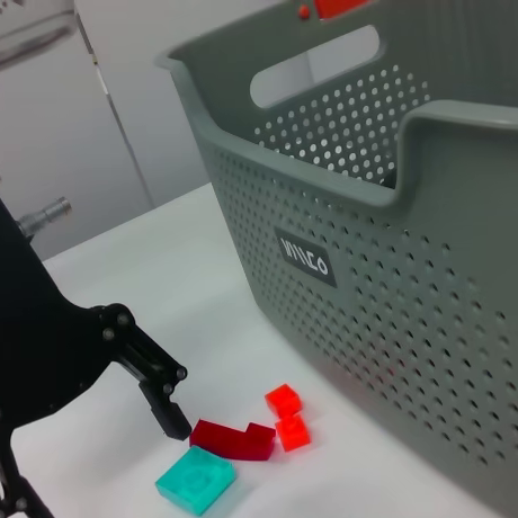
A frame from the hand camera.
Planning a pinch grasp on the teal block @ (199,478): how wide is it? 33 mm
Looking at this photo, what's the depth of the dark red block @ (230,444)? 383 mm
need distance the teal block @ (199,478) to the dark red block @ (230,444) 28 mm
If I'm looking through this camera, how far away is the grey-green storage bin @ (440,292)? 249 mm
distance camera the teal block @ (199,478) 365 mm
